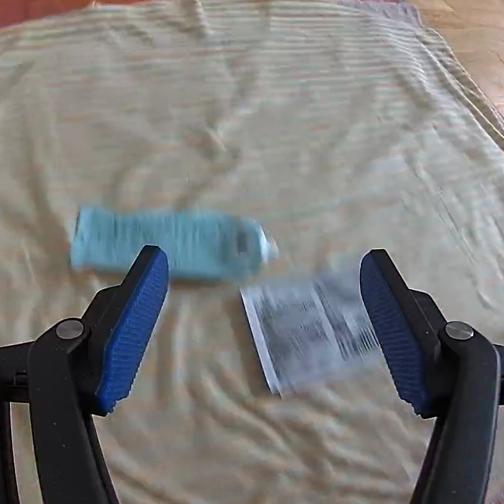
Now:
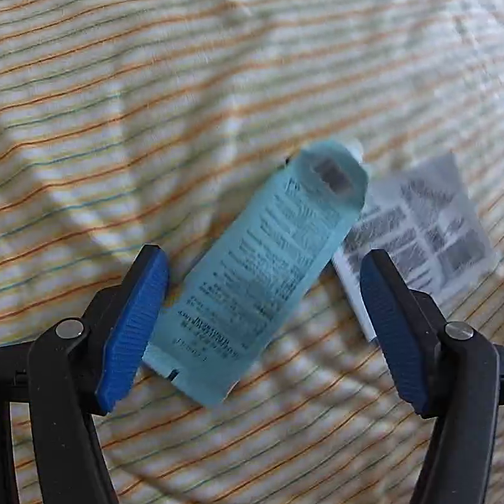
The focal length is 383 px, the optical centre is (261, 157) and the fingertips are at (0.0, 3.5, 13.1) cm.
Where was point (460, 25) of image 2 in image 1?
[410, 157]
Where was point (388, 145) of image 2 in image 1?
[313, 254]
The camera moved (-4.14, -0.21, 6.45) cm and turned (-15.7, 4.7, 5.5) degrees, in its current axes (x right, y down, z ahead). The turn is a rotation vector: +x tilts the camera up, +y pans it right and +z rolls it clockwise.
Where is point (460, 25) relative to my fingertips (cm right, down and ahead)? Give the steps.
In image 1: (410, 157)
Lens distortion: too large to triangulate
Depth: about 21.8 cm
Right of the camera: about 13.2 cm
Down from the camera: about -8.7 cm
From the fingertips = (right, down, depth) - fingertips = (13.2, -8.7, 21.8) - (0.0, 3.5, 13.1) = (13.2, -12.2, 8.7) cm
If I closed now, would that point be between the fingertips? no
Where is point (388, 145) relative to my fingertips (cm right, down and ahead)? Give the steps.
In image 1: (313, 254)
Lens distortion: small
With the camera's turn undone = (313, 254) rotated by (15.7, -4.7, -5.5) degrees = (284, 143)
Disparity in x = 284 - 388 = -104 px
Pixels from centre = 284 - 261 = 23 px
Depth = (focal length * move right - pixels from centre * move ahead) / disparity = (383 * (-4.14) - 23 * 6.45) / (-104) = (-1585.62 - 148.35) / (-104) = -1733.97 / (-104) = 16.7 cm
Right of the camera: about 5.7 cm
Down from the camera: about -0.5 cm
From the fingertips = (right, down, depth) - fingertips = (5.7, -0.5, 16.7) - (0.0, 3.5, 13.1) = (5.7, -4.0, 3.6) cm
If I closed now, would that point be between the fingertips? no
